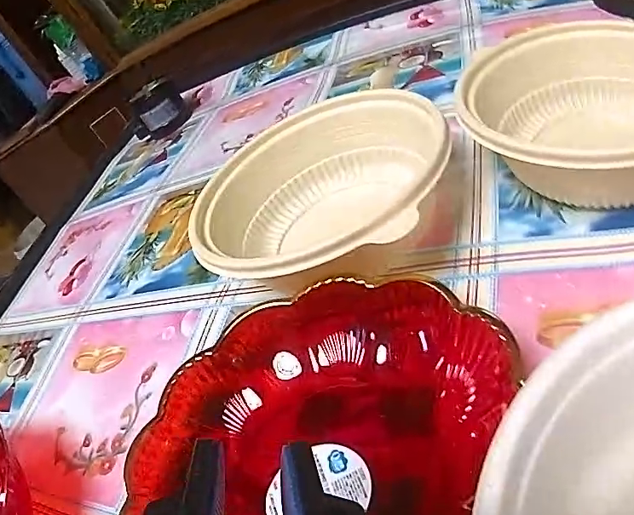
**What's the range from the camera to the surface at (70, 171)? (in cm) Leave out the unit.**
153.1

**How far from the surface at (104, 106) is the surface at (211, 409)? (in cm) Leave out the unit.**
147.6

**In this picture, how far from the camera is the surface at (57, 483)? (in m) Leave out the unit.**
0.250

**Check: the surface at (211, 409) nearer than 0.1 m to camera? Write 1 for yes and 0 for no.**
0

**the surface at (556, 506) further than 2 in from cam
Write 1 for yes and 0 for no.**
1

